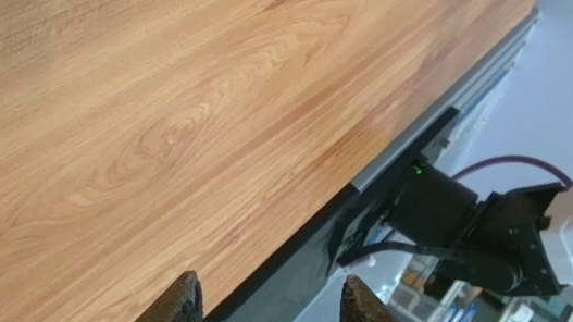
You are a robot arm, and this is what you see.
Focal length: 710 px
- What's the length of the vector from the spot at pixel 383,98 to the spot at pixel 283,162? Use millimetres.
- 117 millimetres
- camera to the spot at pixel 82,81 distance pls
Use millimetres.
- 183 millimetres
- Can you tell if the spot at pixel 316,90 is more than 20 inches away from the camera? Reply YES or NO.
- NO
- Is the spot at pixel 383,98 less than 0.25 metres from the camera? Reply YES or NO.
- NO
